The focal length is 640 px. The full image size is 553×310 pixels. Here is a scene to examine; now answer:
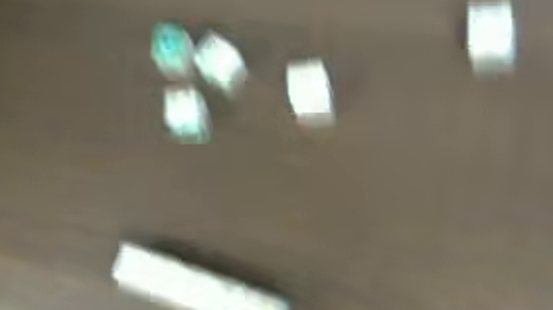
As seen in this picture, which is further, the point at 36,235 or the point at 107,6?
the point at 107,6

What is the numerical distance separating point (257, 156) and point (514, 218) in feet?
0.690

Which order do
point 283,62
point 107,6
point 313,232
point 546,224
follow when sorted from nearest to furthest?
point 546,224, point 313,232, point 283,62, point 107,6

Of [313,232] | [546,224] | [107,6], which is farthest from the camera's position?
[107,6]

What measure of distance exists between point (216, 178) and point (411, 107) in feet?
0.583

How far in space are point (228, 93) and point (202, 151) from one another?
6.0cm

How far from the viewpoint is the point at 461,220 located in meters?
0.522

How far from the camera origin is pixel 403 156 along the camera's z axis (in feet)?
1.797

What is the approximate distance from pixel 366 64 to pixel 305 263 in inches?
7.17

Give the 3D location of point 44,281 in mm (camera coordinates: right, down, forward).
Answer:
(-225, 122, 591)

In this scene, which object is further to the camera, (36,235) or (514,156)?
(36,235)

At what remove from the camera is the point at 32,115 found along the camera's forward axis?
654mm

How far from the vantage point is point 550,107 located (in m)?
0.533

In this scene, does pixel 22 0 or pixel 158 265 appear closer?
pixel 158 265

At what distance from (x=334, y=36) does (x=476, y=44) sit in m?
0.122

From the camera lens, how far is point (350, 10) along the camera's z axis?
601mm

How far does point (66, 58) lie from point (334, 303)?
378mm

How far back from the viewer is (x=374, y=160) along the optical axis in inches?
21.74

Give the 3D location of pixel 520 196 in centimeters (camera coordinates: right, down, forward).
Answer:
(18.1, 3.2, 51.8)

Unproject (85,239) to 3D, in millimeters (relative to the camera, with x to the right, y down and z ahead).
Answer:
(-183, 82, 594)

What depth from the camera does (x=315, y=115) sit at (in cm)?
57.8

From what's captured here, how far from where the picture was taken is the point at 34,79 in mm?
668

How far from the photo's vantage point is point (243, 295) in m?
0.511
